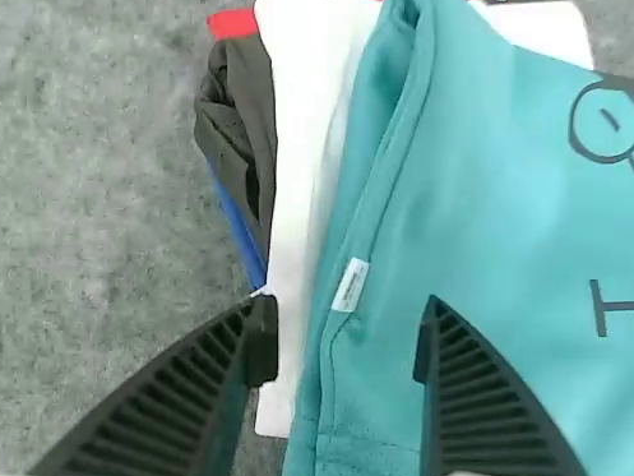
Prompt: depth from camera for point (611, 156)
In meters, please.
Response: Approx. 0.197 meters

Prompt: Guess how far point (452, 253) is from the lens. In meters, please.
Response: Approx. 0.168 meters

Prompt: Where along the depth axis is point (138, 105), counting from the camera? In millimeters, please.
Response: Approx. 232 millimeters

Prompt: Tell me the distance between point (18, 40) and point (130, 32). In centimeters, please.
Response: Approx. 4.3 centimeters

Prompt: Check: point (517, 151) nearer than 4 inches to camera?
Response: No

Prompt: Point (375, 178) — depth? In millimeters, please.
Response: Approx. 154 millimeters

